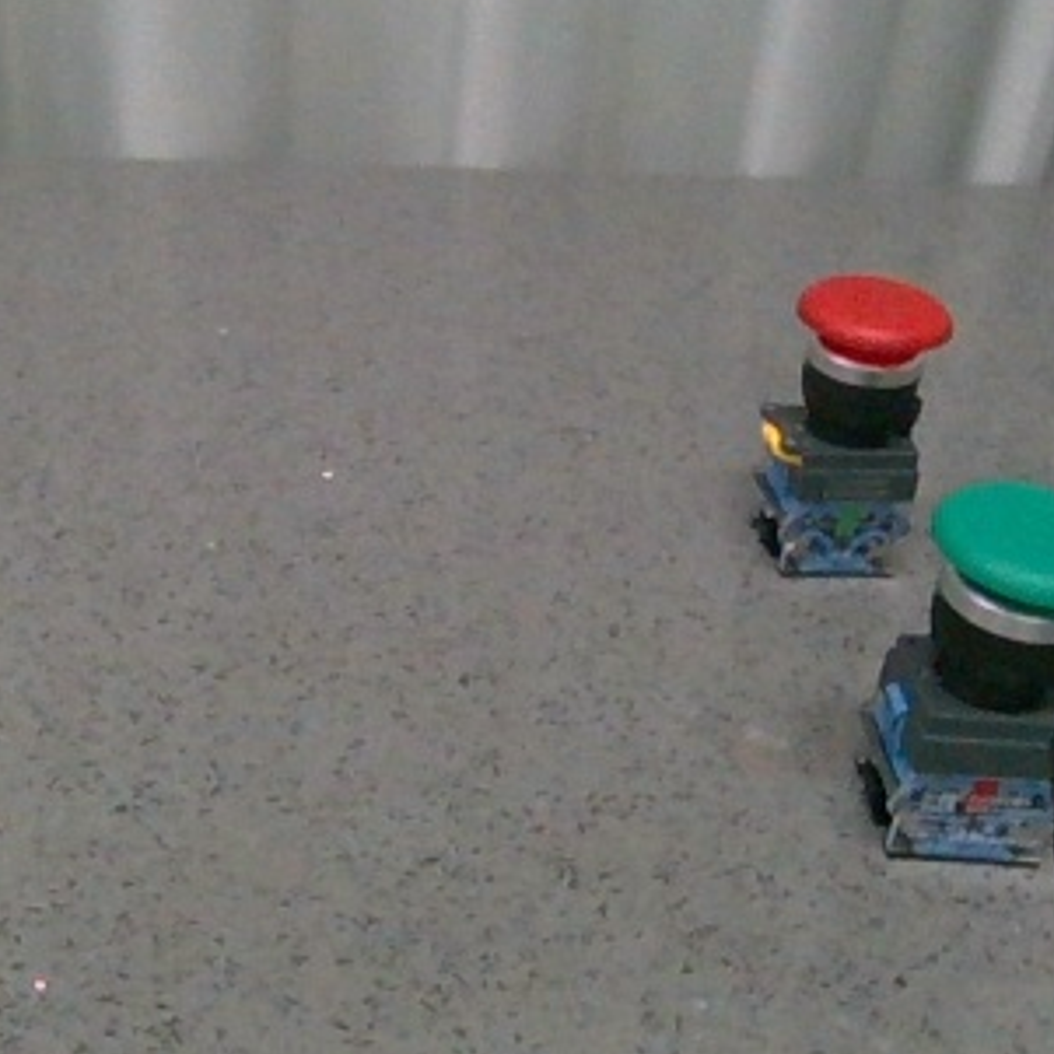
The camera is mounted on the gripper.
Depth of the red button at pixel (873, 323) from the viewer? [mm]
340 mm
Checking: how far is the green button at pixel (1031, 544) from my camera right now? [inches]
10.0 in
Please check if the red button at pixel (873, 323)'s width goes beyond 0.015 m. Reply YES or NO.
YES
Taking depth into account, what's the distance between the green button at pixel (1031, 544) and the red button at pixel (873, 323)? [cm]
9.7 cm
